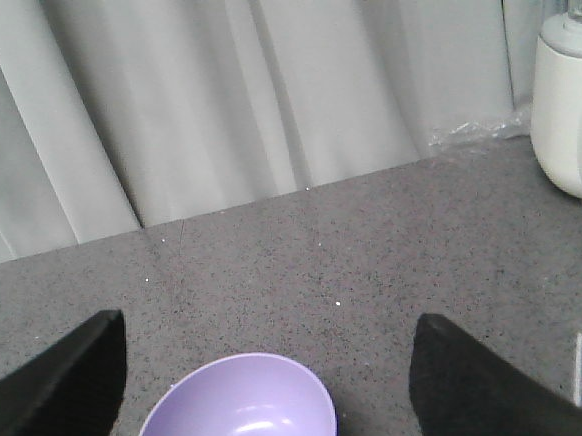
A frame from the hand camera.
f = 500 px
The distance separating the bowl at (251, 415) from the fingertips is 11.0 inches.
